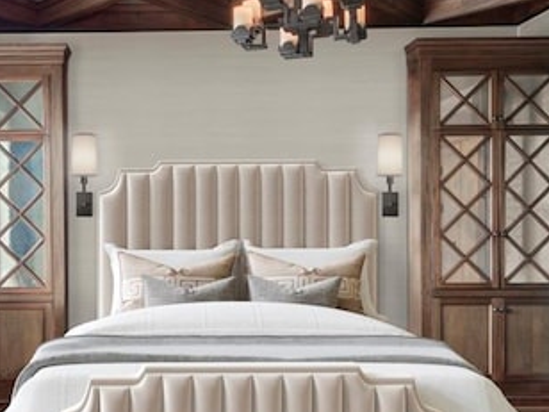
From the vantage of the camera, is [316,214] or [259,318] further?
[316,214]

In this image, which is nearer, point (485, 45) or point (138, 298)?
point (138, 298)

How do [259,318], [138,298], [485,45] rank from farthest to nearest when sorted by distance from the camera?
[485,45], [138,298], [259,318]

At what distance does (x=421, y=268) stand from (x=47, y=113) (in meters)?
2.76

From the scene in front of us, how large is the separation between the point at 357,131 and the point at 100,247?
198 centimetres

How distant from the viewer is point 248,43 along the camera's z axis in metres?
3.06

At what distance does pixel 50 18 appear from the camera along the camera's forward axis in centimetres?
479

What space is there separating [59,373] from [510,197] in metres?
3.33

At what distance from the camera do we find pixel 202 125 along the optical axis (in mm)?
4958

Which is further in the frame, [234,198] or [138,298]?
[234,198]

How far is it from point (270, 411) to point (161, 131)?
9.41 ft

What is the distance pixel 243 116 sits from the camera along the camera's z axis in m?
4.98

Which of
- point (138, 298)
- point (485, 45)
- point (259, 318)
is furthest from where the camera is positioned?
point (485, 45)

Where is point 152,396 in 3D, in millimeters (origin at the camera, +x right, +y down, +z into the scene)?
(-441, 686, 2457)

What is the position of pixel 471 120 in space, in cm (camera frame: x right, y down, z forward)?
(132, -58, 478)

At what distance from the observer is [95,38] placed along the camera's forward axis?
494 cm

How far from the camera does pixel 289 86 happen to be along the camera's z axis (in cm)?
500

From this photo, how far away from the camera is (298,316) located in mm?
3239

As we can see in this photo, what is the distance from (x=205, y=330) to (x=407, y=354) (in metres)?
0.91

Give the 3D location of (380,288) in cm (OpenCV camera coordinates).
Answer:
(74, 58, 493)

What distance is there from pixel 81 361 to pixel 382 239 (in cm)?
278

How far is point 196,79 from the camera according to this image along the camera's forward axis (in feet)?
16.4

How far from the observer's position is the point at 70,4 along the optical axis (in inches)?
184
